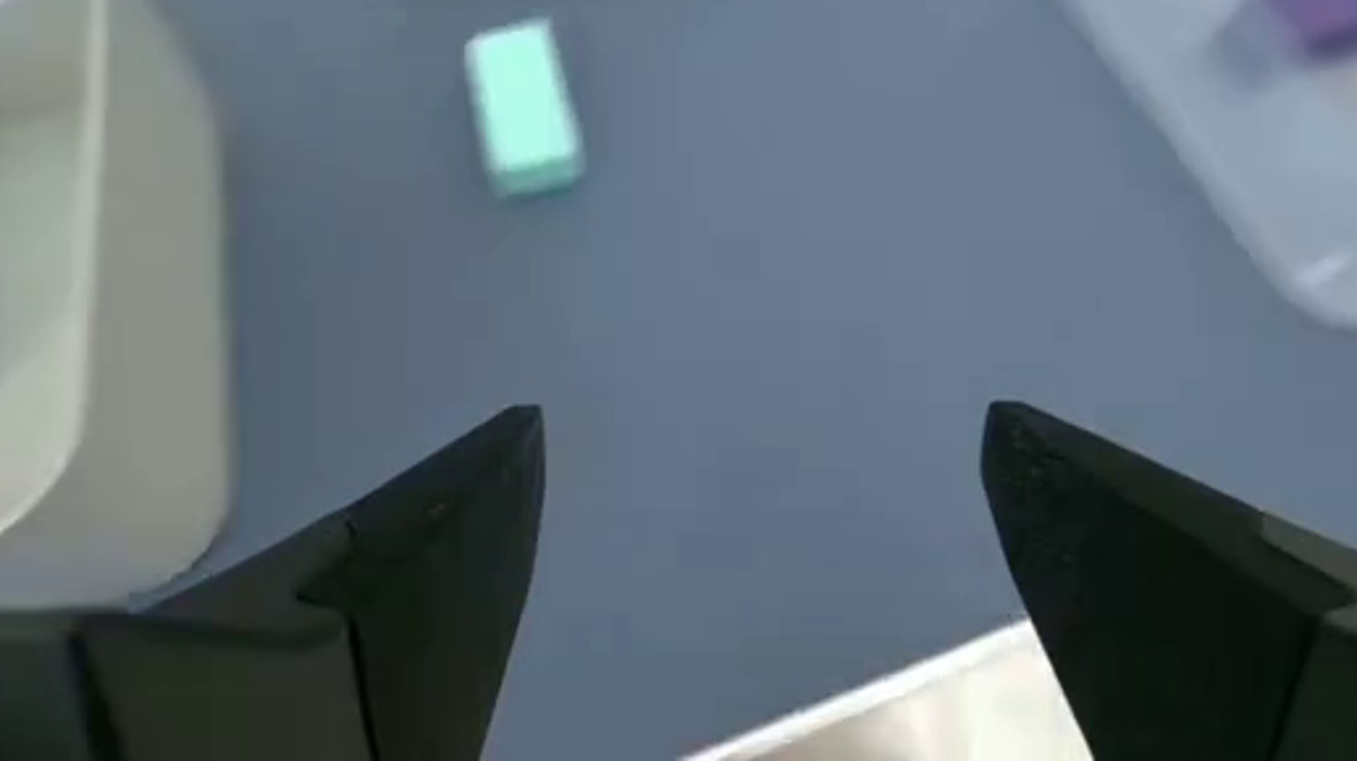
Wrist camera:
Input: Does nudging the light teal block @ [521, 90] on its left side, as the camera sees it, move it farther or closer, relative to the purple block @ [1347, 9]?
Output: closer
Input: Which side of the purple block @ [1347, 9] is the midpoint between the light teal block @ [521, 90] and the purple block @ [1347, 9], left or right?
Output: left
